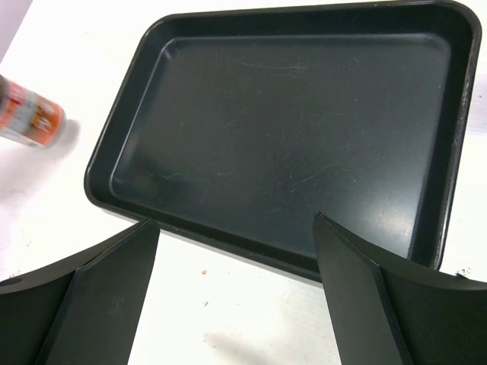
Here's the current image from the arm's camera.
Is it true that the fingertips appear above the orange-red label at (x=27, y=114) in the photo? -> No
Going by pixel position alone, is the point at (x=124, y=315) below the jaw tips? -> Yes
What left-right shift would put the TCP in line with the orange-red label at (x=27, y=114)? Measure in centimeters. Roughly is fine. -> Left: 24 cm
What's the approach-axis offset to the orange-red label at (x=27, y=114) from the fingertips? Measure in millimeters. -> 193 mm
